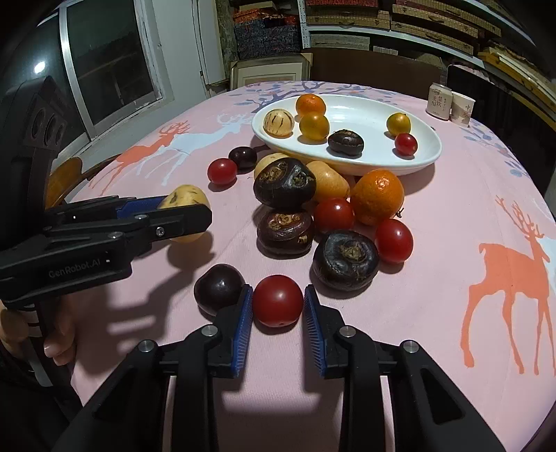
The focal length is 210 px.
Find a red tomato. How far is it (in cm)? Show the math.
Position in the image: (277, 301)
Opposite edges: (278, 274), (278, 328)
Size in pixels = 328 − 274 = 54 px
Real size ≈ 3.0 cm
Depth = focal length × real size / size in pixels = 210 × 3.0 / 54 = 11.7 cm
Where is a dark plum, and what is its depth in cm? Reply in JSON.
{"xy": [218, 289], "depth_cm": 11.7}
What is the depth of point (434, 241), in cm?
14.8
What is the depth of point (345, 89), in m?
0.49
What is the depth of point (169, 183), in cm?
23.7
